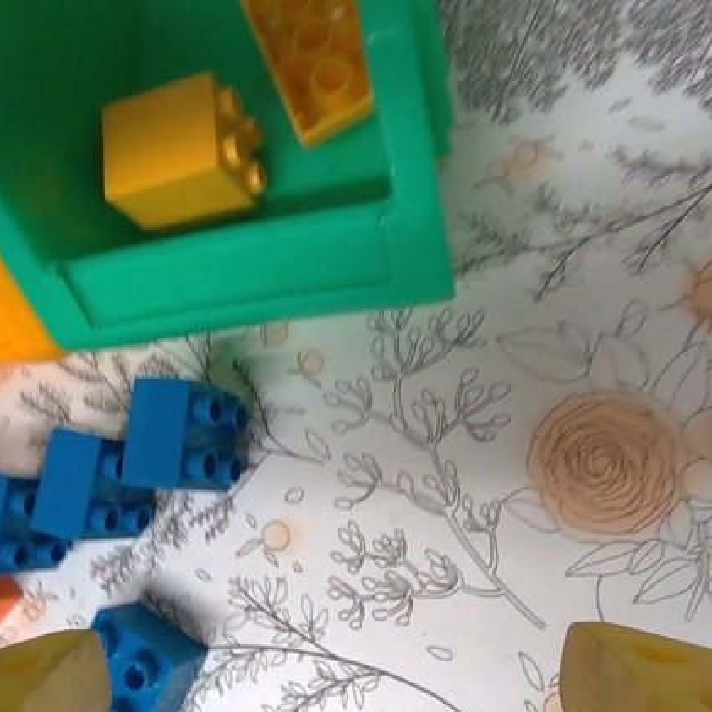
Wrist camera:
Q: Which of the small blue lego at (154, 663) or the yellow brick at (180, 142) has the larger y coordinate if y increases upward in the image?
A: the yellow brick
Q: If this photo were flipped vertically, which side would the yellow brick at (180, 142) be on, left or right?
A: left
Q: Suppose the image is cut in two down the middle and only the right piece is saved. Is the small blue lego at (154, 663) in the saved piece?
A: no
